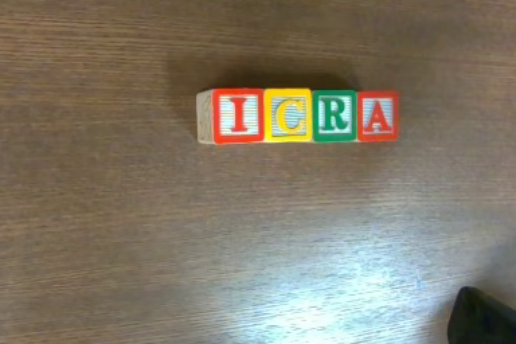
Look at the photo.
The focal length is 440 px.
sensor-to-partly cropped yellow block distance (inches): 9.7
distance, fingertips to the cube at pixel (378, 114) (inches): 8.4
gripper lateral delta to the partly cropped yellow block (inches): right 1.7
